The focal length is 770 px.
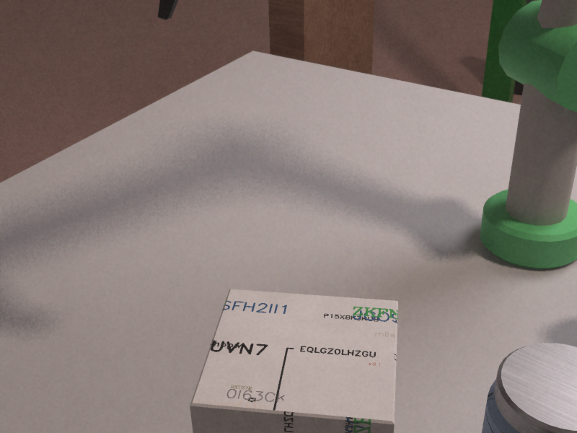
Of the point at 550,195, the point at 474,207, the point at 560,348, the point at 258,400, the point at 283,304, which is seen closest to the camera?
the point at 258,400

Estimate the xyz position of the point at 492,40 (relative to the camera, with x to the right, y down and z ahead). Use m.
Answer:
(0.556, -0.482, 2.105)

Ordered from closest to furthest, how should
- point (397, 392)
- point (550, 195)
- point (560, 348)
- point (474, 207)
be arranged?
1. point (560, 348)
2. point (397, 392)
3. point (550, 195)
4. point (474, 207)

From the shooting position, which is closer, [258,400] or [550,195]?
[258,400]

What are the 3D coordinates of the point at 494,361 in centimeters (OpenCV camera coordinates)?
(15.3, 10.7, 57.2)

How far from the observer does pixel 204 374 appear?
292 millimetres

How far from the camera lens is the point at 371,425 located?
0.27 metres

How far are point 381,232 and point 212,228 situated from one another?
160 millimetres

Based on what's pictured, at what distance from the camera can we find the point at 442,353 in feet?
1.90

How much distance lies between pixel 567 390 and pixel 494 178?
43.2cm

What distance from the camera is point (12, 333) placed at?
609 mm

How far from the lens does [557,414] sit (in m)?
0.39

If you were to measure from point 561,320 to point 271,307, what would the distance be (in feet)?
1.19

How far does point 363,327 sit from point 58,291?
40.9 cm

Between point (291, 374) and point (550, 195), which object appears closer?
point (291, 374)

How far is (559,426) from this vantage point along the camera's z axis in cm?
38.3

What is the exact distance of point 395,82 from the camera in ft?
3.42

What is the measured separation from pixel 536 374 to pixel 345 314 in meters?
0.15

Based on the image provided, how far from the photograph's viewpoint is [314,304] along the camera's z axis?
327 millimetres

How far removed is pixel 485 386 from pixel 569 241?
17.6cm

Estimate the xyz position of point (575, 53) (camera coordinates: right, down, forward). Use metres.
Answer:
(0.211, -0.120, 0.567)

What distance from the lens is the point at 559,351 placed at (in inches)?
16.95
